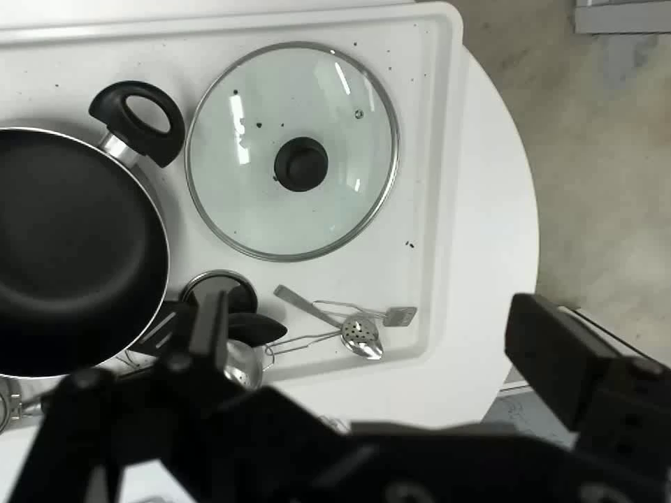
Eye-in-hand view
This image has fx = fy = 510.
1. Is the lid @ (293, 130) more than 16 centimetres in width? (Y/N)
Y
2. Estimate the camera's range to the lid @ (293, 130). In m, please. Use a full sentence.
Looking through the camera, the lid @ (293, 130) is about 0.577 metres away.
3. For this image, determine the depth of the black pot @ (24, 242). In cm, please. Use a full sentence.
The depth of the black pot @ (24, 242) is 56.6 centimetres.
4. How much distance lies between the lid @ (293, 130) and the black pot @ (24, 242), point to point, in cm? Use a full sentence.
A string stretched from the lid @ (293, 130) to the black pot @ (24, 242) would measure 32.4 centimetres.
